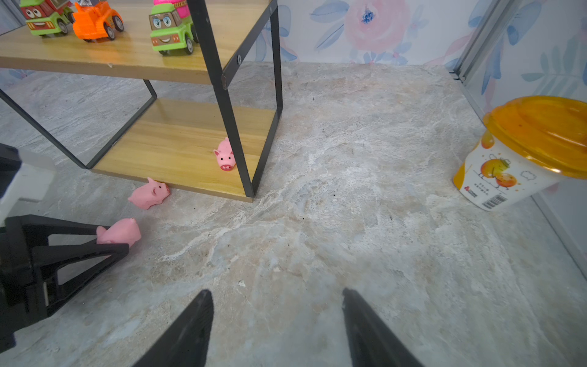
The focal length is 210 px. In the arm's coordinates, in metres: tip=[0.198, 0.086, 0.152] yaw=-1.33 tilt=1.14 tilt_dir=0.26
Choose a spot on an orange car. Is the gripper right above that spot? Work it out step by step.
Orange car: at (98, 19)
Where the gripper would land: (282, 332)
Gap right in the image: about -0.168 m
Gap up in the image: about 0.225 m
Image right, in the arm's axes = (cos(yaw), sin(yaw)) = (cos(-1.33), sin(-1.33)) = (0.238, -0.971)
Image up, in the arm's axes = (-sin(yaw), cos(yaw)) = (0.971, 0.238)
Move = gap right * image right + gap up * image up = -0.168 * (0.238, -0.971) + 0.225 * (0.971, 0.238) = (0.178, 0.217) m
New position = tip + move = (0.198, 0.086) + (0.178, 0.217) = (0.376, 0.303) m
Length of the move = sqrt(0.178^2 + 0.217^2) = 0.281 m
Lined up (within 0.02 m)? 0.281 >= 0.02, so no
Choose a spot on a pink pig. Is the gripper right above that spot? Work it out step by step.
Pink pig: at (149, 195)
Where the gripper would land: (282, 332)
Gap right in the image: about -0.182 m
Gap up in the image: about 0.150 m
Image right, in the arm's axes = (cos(yaw), sin(yaw)) = (cos(-1.33), sin(-1.33)) = (0.238, -0.971)
Image up, in the arm's axes = (-sin(yaw), cos(yaw)) = (0.971, 0.238)
Move = gap right * image right + gap up * image up = -0.182 * (0.238, -0.971) + 0.150 * (0.971, 0.238) = (0.102, 0.212) m
New position = tip + move = (0.198, 0.086) + (0.102, 0.212) = (0.300, 0.298) m
Length of the move = sqrt(0.102^2 + 0.212^2) = 0.235 m
Lined up (within 0.02 m)? 0.235 >= 0.02, so no
